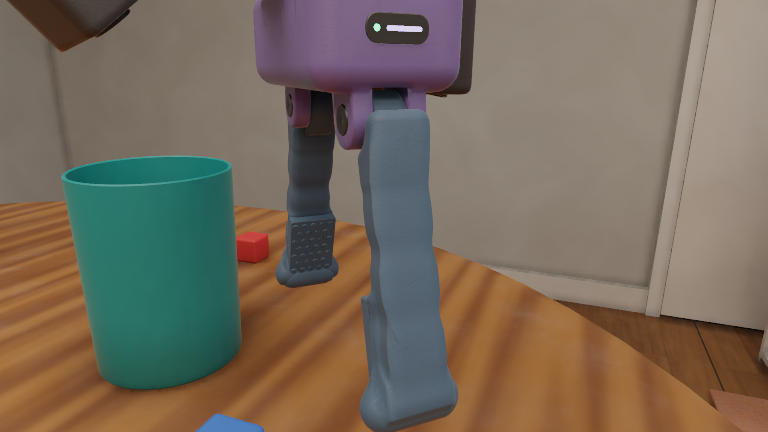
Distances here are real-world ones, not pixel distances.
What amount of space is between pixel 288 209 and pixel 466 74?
0.347ft

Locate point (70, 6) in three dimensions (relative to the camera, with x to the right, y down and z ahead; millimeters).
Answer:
(-71, -48, 116)

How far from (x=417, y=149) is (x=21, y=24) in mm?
3302

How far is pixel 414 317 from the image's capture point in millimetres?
149

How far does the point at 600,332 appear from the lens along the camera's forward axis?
1.185ft

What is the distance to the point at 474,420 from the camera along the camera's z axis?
0.27 meters

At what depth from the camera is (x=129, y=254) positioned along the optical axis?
26.4cm

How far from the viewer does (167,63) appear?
2.56 m

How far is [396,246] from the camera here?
5.79 inches

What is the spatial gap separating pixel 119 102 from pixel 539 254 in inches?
90.11

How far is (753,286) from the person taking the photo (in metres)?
1.82

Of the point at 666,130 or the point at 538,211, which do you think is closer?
the point at 666,130

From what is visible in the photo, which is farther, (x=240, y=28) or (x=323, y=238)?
(x=240, y=28)

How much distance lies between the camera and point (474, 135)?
6.892ft

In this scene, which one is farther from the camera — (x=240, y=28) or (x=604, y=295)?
(x=240, y=28)

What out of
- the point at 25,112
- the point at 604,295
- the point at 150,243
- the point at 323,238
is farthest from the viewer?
the point at 25,112

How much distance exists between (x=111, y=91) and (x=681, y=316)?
2.91 meters

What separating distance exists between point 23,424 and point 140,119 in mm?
2760

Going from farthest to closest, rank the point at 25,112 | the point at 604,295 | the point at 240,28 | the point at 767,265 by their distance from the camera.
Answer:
the point at 25,112 > the point at 240,28 > the point at 604,295 > the point at 767,265

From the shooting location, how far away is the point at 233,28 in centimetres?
237.2

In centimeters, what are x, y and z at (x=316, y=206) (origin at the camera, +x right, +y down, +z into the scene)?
(-3.2, -0.4, 23.9)

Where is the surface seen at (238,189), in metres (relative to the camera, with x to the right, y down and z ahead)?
(-0.743, -0.135, 2.600)

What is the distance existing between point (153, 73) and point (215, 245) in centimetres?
266.0
